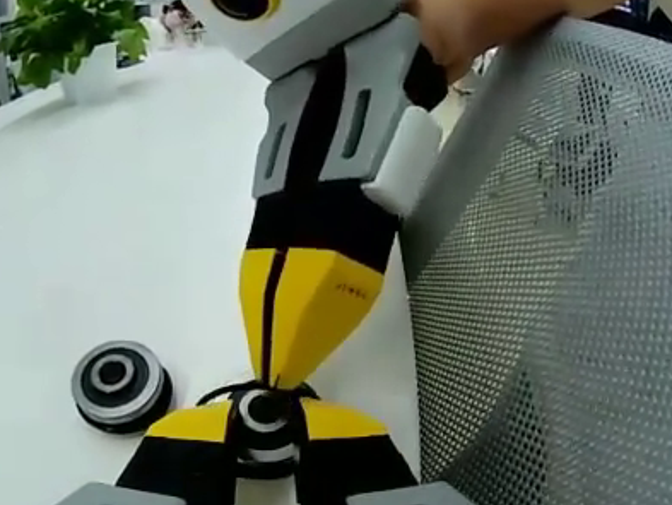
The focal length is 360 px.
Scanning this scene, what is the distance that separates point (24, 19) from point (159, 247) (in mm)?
744

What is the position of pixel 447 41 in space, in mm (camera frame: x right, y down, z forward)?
(59, -103, 153)

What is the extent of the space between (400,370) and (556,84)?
0.605 feet

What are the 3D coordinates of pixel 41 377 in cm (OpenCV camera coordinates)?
(-14.2, 6.6, 12.8)

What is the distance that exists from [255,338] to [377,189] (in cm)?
6.3

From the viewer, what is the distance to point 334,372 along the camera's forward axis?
0.532 ft

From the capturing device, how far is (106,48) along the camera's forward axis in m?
0.578

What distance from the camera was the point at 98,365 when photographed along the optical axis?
0.121m

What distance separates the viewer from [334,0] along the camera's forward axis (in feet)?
0.326

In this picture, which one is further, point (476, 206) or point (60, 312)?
point (476, 206)

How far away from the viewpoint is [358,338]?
0.180 meters

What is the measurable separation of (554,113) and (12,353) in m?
0.333

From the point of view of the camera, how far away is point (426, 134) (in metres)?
0.103

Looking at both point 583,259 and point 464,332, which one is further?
point 464,332

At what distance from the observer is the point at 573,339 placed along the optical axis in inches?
5.10

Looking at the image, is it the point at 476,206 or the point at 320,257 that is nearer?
the point at 320,257

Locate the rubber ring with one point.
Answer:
(229, 387)

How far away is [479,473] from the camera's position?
13.6cm
